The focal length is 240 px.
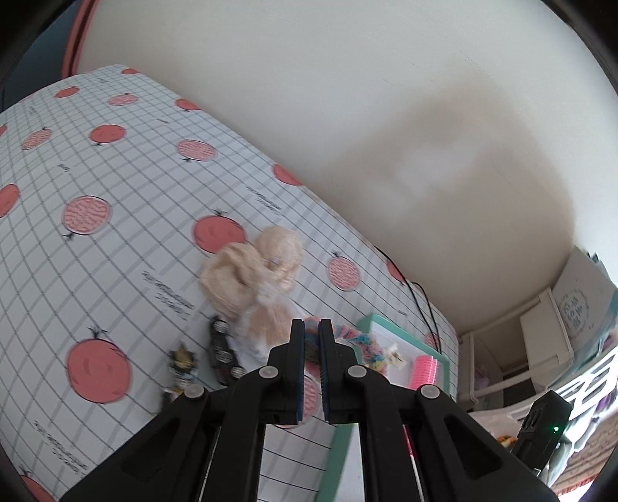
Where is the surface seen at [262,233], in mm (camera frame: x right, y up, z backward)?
(-53, 37, -271)

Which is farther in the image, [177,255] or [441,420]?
[177,255]

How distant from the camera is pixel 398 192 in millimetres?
449

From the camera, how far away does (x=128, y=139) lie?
0.26m

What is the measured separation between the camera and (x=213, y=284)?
0.761 feet

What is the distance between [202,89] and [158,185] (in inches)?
14.62

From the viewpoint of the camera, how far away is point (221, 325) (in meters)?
0.20

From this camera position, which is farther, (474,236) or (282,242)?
(474,236)

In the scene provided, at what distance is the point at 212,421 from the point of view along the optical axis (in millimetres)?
63

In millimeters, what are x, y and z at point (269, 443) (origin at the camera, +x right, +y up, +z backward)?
(-39, -178, -187)

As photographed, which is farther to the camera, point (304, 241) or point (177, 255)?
point (304, 241)

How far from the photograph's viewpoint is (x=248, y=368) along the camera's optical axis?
221 mm

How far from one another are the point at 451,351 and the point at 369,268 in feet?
0.98

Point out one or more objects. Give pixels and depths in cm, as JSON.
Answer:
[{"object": "small yellow-and-black toy", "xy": [181, 364], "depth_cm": 16.1}, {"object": "gridded tablecloth", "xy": [116, 270], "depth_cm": 18.6}]

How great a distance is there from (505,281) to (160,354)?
2.263 ft

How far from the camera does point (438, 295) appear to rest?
556mm

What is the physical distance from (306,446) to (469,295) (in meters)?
0.54

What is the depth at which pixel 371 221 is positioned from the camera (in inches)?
20.18
